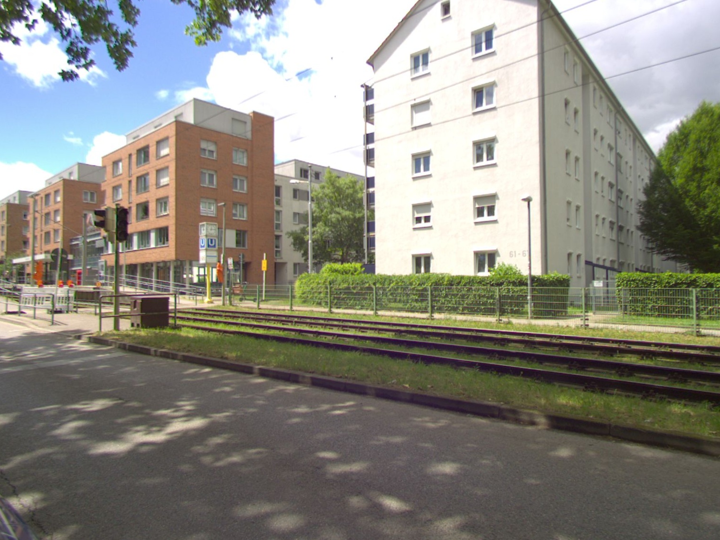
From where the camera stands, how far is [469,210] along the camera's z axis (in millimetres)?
24109

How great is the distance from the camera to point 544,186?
73.1 ft

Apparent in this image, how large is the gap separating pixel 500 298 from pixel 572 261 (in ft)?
38.6

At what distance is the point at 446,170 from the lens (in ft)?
82.3

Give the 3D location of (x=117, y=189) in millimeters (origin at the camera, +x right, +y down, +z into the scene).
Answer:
(-27273, -8782, 53985)

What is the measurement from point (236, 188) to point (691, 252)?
40324 mm

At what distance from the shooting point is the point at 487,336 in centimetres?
1112

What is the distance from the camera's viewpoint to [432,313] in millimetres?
15839

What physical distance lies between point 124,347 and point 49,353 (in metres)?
1.28

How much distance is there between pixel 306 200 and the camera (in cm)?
5710

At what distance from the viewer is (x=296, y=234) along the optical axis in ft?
157

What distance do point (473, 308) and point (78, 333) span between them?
39.9 ft

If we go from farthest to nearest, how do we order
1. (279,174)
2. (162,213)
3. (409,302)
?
(279,174) > (162,213) > (409,302)

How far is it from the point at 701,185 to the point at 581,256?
35.9 feet

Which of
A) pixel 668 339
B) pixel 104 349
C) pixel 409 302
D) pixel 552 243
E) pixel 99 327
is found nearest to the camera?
pixel 104 349

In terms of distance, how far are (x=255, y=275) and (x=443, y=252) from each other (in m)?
29.2

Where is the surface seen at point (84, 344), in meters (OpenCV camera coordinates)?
(-5.95, 1.55, 10.39)

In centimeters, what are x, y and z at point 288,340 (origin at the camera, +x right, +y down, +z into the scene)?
(-168, 161, 1121)

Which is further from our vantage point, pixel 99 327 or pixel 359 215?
pixel 359 215

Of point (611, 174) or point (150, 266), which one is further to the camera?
point (150, 266)

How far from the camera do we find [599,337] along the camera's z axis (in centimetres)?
1085

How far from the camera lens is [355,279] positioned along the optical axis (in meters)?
20.8

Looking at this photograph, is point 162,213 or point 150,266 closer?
point 162,213
